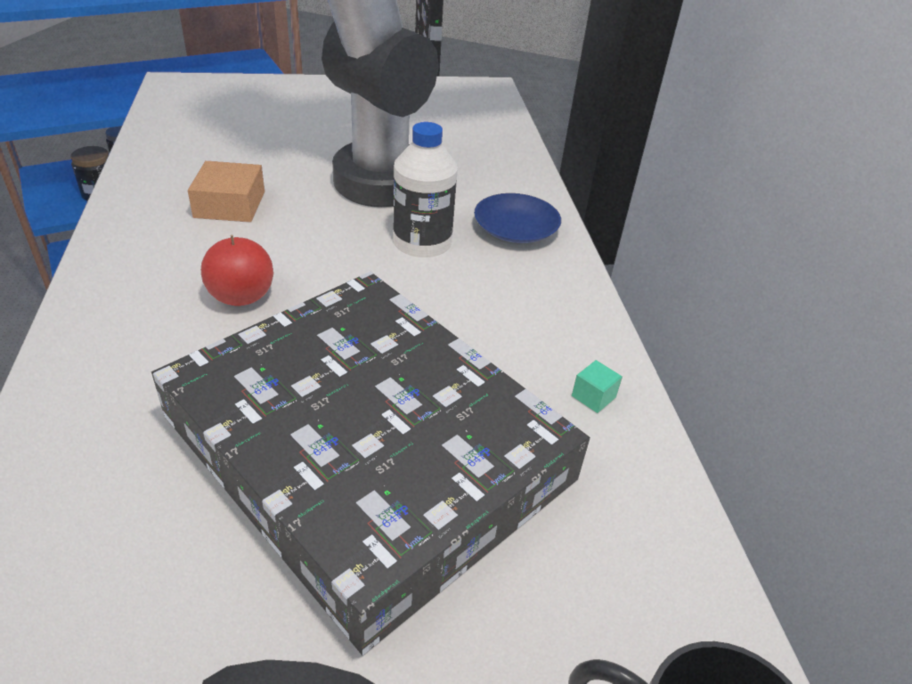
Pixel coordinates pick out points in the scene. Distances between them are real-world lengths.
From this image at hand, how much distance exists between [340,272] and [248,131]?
344mm

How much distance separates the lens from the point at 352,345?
1.922 feet

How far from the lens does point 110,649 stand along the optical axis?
441mm

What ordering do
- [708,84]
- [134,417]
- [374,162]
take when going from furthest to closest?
[708,84], [374,162], [134,417]

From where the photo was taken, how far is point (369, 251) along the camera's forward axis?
0.776 m

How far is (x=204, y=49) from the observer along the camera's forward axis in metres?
2.226

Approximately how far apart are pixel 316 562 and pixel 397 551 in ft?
0.163

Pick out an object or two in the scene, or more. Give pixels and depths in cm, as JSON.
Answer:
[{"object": "box", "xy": [226, 191], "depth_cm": 77.8}]

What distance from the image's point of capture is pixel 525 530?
526 millimetres

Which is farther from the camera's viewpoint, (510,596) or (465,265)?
(465,265)

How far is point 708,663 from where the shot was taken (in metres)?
0.378

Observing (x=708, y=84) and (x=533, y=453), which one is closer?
(x=533, y=453)

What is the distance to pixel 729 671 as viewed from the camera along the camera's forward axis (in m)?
0.379

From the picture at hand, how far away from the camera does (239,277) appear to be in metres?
0.654

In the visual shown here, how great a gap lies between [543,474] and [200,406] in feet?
0.828

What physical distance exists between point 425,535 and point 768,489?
66.8 cm

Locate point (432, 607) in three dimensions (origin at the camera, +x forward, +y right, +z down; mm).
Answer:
(476, -16, 176)

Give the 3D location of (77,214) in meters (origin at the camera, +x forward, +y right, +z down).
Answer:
(1.620, -0.853, -0.288)
